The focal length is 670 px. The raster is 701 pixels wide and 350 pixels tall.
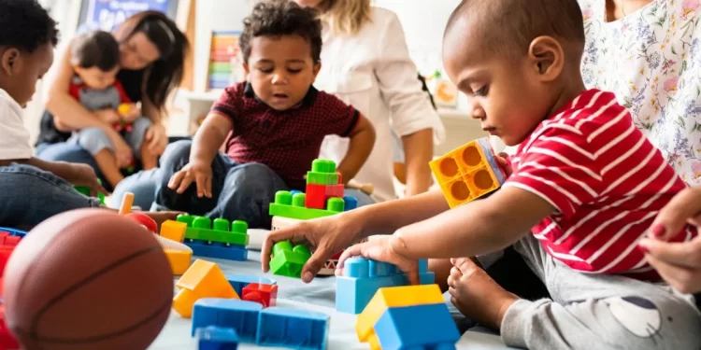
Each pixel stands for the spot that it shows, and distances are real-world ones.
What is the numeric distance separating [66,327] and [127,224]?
12cm

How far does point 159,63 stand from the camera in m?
3.06

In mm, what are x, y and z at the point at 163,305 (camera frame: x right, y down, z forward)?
(-186, 130, 663)

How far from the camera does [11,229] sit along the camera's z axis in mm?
1169

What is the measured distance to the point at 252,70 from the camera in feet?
6.07

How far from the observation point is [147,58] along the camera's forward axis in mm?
2986

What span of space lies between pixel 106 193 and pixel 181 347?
1115 millimetres

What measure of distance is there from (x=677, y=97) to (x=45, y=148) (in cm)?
236

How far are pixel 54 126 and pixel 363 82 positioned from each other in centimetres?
144

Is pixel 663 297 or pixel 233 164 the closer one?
pixel 663 297

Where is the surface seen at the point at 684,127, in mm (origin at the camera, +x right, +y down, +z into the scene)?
(622, -89, 1246)

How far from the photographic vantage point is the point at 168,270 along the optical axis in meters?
0.68

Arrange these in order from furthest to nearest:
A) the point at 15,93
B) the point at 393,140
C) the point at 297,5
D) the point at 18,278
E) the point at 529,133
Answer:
the point at 393,140, the point at 297,5, the point at 15,93, the point at 529,133, the point at 18,278

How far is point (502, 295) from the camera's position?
36.9 inches

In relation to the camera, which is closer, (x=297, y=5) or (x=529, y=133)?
(x=529, y=133)

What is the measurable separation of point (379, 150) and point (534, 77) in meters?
1.45

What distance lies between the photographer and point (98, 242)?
2.13 ft

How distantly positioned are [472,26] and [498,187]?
23 cm

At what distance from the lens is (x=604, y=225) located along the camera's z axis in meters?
0.82

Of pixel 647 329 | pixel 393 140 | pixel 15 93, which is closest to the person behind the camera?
pixel 647 329

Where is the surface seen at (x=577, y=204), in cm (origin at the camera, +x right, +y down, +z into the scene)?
(27, 4, 79)

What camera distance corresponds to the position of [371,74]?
2.26 m

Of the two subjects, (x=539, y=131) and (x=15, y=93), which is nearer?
(x=539, y=131)
